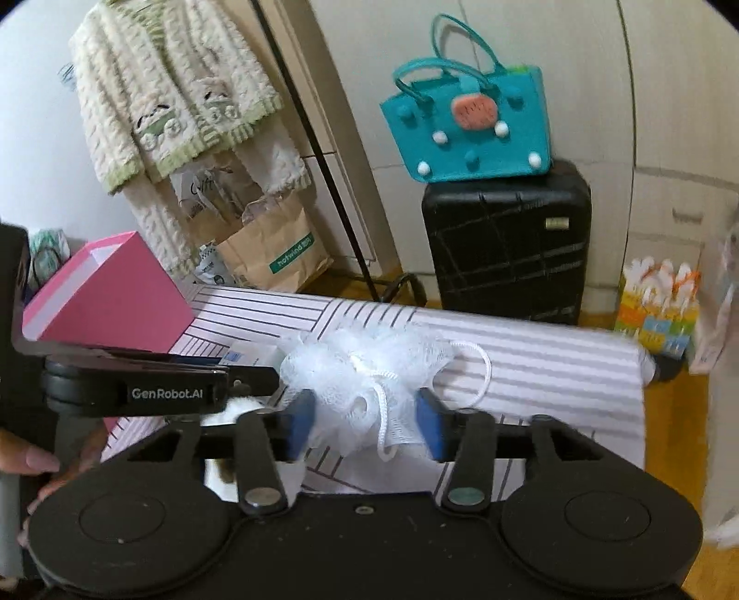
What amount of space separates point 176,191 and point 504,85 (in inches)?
52.04

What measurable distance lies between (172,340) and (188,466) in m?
0.274

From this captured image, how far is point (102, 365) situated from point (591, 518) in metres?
0.153

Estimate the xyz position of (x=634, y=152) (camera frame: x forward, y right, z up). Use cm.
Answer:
(52.5, 61.4, 38.2)

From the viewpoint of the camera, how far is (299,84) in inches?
34.19

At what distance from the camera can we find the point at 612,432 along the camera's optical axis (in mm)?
135

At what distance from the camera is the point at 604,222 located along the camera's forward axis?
69.2cm

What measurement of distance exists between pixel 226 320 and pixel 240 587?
0.950 ft

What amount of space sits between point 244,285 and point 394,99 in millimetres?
771

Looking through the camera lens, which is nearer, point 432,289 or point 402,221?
point 402,221

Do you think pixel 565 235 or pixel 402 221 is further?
pixel 402 221

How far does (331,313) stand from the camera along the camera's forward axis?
0.263 m

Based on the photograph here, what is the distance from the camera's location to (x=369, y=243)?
126.2cm

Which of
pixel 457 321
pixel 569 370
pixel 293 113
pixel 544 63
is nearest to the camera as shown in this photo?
pixel 569 370

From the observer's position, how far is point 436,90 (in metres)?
0.511

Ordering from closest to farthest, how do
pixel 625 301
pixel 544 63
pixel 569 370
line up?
1. pixel 569 370
2. pixel 544 63
3. pixel 625 301

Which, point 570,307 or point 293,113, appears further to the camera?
point 293,113

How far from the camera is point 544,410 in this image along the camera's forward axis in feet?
0.521

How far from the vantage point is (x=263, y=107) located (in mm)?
817

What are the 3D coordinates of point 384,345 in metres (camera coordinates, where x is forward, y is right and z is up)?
(0.163, 0.010, -0.011)

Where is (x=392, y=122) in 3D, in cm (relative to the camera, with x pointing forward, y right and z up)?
(58.8, 5.6, 38.6)

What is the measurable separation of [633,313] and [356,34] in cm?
98.3

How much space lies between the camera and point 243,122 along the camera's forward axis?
0.841m
